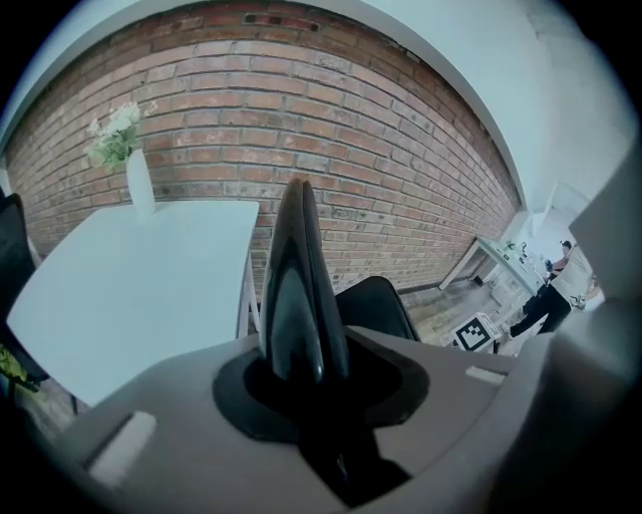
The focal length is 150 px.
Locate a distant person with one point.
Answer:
[551, 292]

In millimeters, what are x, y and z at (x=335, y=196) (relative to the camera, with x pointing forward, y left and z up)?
(579, -58, 231)

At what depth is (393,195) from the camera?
637 mm

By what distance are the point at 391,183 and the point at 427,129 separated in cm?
30.1

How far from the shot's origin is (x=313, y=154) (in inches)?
18.04

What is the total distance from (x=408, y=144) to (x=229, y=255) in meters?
0.742

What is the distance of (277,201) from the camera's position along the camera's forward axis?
0.534 meters

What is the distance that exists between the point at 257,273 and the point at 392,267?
87.4cm

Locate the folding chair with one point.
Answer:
(376, 306)

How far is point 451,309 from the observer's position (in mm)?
1310

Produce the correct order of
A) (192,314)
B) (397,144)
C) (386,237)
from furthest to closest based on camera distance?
1. (386,237)
2. (397,144)
3. (192,314)

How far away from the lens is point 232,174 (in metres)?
0.429

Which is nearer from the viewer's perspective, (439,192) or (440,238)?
(439,192)

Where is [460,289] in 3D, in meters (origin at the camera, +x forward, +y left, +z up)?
(1.638, -1.946, -0.494)

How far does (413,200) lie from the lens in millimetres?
680

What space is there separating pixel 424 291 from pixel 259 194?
1.771 m

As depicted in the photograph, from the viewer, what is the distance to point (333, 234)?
27.45 inches

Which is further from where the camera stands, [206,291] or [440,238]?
[440,238]

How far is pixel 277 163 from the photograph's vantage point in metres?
0.449
